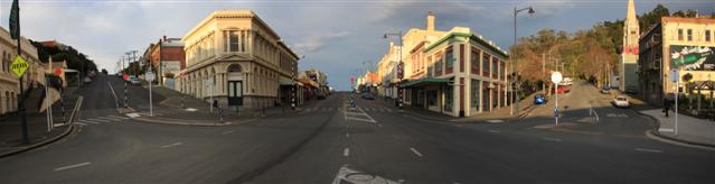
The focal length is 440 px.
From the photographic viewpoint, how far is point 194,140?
16710mm

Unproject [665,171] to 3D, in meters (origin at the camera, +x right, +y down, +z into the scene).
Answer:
(6.43, 1.65, 9.31)

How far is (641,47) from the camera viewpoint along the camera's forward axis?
194ft

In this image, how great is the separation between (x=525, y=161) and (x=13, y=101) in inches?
1592

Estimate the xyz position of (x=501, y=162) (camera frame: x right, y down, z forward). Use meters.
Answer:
(3.45, 1.67, 10.65)

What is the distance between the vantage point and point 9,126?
966 inches

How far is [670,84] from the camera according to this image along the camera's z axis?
47.1m

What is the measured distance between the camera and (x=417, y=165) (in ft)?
33.2

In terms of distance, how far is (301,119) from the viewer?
3234 cm

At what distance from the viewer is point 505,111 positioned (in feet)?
144

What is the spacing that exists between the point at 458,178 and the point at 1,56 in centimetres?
3779

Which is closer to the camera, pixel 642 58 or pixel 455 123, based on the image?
pixel 455 123

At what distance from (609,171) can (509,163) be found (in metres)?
2.04

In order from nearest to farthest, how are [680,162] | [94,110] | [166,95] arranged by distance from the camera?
[680,162] < [94,110] < [166,95]

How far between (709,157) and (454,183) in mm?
8264

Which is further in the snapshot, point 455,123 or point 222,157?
point 455,123

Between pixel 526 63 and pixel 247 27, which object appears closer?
pixel 247 27

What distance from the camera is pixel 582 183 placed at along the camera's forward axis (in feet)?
26.2

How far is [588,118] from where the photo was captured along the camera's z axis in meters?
33.8

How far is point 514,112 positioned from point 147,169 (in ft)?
121

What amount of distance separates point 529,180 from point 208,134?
15.4 metres

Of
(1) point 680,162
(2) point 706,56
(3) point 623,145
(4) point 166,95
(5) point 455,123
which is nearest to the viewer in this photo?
(1) point 680,162

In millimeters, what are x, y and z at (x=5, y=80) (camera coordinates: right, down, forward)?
(-25979, -867, 32743)
